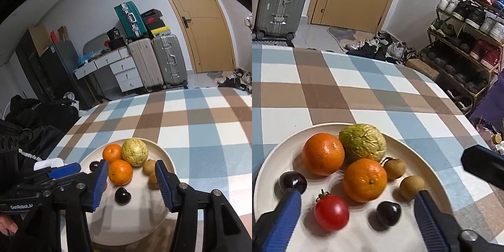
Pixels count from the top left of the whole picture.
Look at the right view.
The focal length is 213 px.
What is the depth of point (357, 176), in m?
0.21
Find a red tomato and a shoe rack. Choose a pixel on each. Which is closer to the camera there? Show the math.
Red tomato: pixel (331, 213), depth ~ 18.0 cm
Shoe rack: pixel (474, 34), depth ~ 147.4 cm
Comparison: 18.0 < 147.4
Closer: red tomato
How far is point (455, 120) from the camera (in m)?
0.46
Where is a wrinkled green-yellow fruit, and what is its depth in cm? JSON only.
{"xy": [363, 142], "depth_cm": 23.4}
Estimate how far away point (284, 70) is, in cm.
37.5
